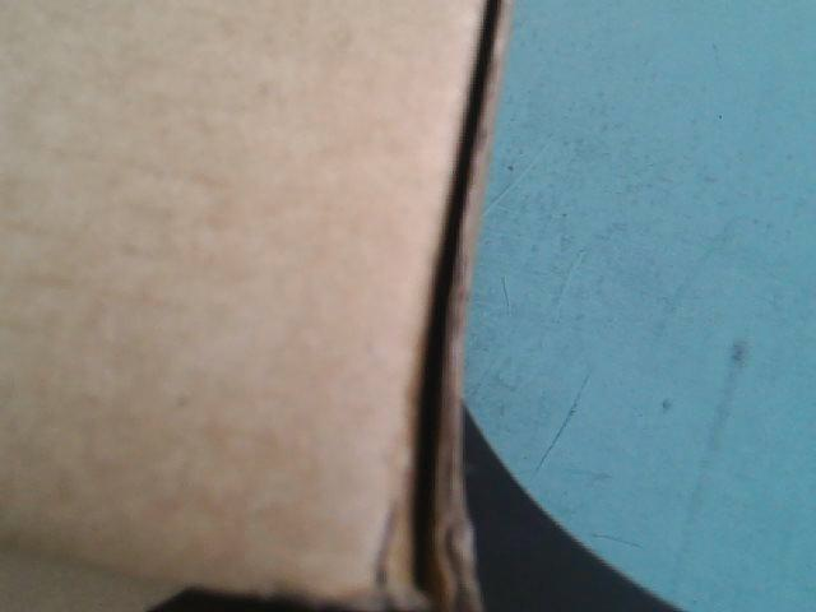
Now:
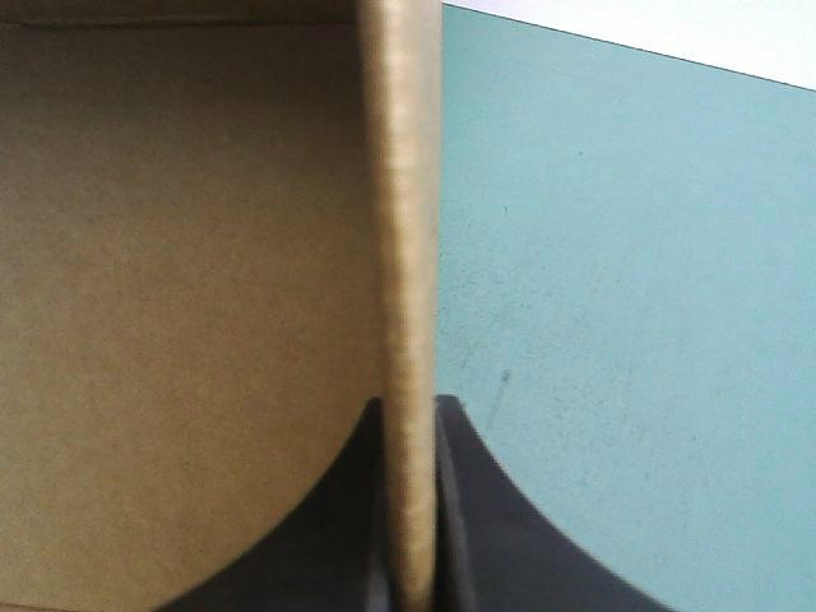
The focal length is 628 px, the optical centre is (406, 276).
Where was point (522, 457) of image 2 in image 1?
[777, 502]
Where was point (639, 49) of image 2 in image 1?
out of view
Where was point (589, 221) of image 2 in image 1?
out of view
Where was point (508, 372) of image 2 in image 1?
[741, 346]
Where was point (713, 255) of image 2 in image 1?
out of view
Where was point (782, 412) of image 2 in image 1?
out of view
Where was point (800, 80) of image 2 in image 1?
out of view
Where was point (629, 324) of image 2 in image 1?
out of view
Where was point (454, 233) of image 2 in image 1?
[627, 90]
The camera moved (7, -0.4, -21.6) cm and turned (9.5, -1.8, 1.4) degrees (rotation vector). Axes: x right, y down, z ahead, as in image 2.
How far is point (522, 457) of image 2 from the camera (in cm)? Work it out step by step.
In image 1: (777, 502)
Lens distortion: small
Without the rotation = (777, 502) rotated by (-9.5, 1.8, -1.4) degrees = (842, 624)
Shift in x = 842 - 522 = 320 px
Pixels from centre = 842 - 406 = 436 px
Depth = (focal length * move right - pixels from centre * move ahead) / shift = (628 * 7 - 436 * (-21.6)) / 320 = (4396 - (-9417.6)) / 320 = 13813.6 / 320 = 43.2 cm
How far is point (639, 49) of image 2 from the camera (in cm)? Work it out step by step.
In image 1: out of view, so can't triangulate
Depth by eye ≈ 60.7 cm
